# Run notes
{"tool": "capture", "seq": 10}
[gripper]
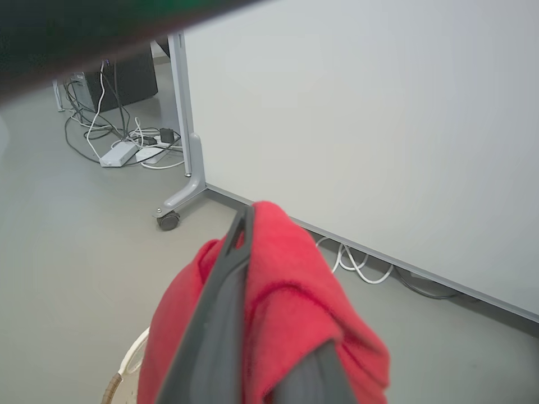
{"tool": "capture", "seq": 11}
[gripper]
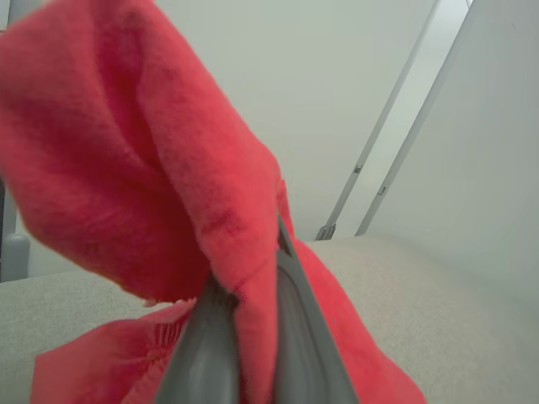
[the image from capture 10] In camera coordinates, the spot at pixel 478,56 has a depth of 40.2 centimetres.
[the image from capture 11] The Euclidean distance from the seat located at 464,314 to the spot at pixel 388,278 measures 14.8 centimetres.
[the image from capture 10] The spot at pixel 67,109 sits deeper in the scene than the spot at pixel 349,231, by 91.8 centimetres.
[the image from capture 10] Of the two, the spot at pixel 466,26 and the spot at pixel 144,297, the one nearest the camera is the spot at pixel 466,26.
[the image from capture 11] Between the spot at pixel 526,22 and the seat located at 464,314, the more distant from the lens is the spot at pixel 526,22.
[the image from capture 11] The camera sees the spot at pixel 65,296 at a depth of 26.1 centimetres.
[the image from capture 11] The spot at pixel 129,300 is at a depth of 27.7 centimetres.
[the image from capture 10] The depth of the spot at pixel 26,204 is 87.1 centimetres.
